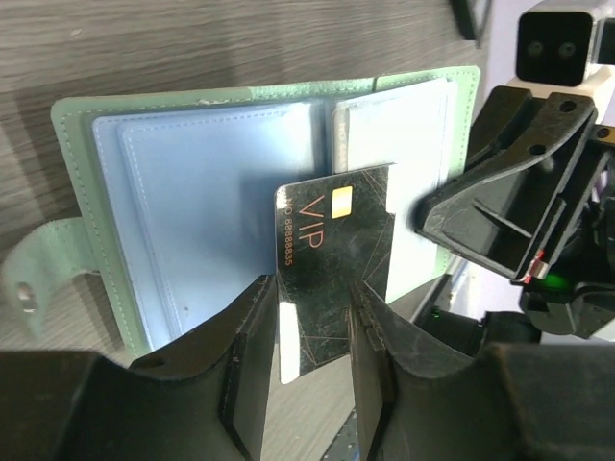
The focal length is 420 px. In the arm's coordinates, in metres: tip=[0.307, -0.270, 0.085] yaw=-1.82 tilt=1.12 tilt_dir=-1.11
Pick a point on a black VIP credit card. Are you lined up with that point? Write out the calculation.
Black VIP credit card: at (332, 218)
Where the gripper would land if it went straight down: (308, 282)
Error right in the picture ≈ 0.005 m
Error up in the picture ≈ 0.024 m
Picture right, in the arm's axes = (cos(yaw), sin(yaw)) = (cos(-1.82), sin(-1.82)) = (-0.247, -0.969)
Picture up, in the arm's axes = (-sin(yaw), cos(yaw)) = (0.969, -0.247)
Move = error right * picture right + error up * picture up = 0.005 * (-0.247, -0.969) + 0.024 * (0.969, -0.247) = (0.022, -0.011) m
Target = tip + move = (0.307, -0.270) + (0.022, -0.011) = (0.329, -0.281) m
Distance to move = sqrt(0.022^2 + (-0.011)^2) = 0.025 m
Lined up (within 0.02 m)? 0.025 >= 0.02, so no
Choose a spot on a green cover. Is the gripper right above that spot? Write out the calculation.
Green cover: at (37, 269)
Where the gripper would land if it went straight down: (308, 282)
Error right in the picture ≈ -0.058 m
Error up in the picture ≈ 0.010 m
Picture right, in the arm's axes = (cos(yaw), sin(yaw)) = (cos(-1.82), sin(-1.82)) = (-0.247, -0.969)
Picture up, in the arm's axes = (-sin(yaw), cos(yaw)) = (0.969, -0.247)
Move = error right * picture right + error up * picture up = -0.058 * (-0.247, -0.969) + 0.010 * (0.969, -0.247) = (0.024, 0.054) m
Target = tip + move = (0.307, -0.270) + (0.024, 0.054) = (0.331, -0.216) m
Distance to move = sqrt(0.024^2 + 0.054^2) = 0.059 m
Lined up (within 0.02 m)? 0.059 >= 0.02, so no
